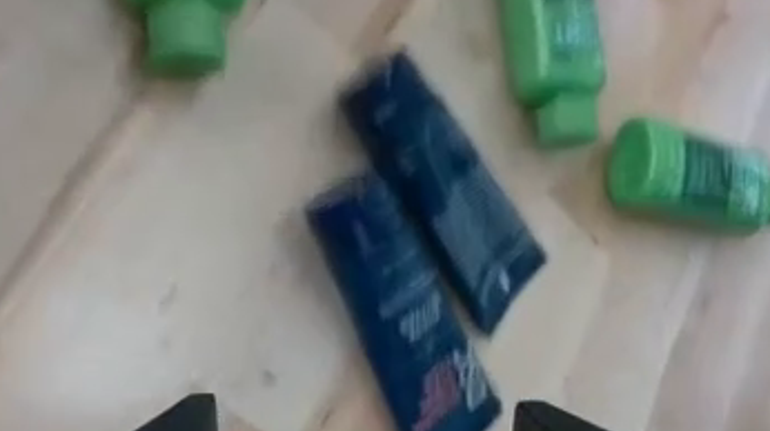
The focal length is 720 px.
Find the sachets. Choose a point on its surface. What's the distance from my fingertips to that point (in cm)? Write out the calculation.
Where the fingertips would meet: at (369, 427), depth ≈ 11.0 cm
Sachets: at (406, 329), depth ≈ 23.1 cm
Forward = object depth - fingertip depth = 23.1 - 11.0 = 12.1 cm
Right of the fingertips ≈ 2.3 cm
Down from the fingertips ≈ -1.0 cm
Straight-line distance = √(forward² + right² + down²) = √(12.1² + 2.3² + (-1.0)²) = 12.4 cm
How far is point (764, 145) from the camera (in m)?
0.36
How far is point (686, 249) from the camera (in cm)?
32.3
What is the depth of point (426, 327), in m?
0.23
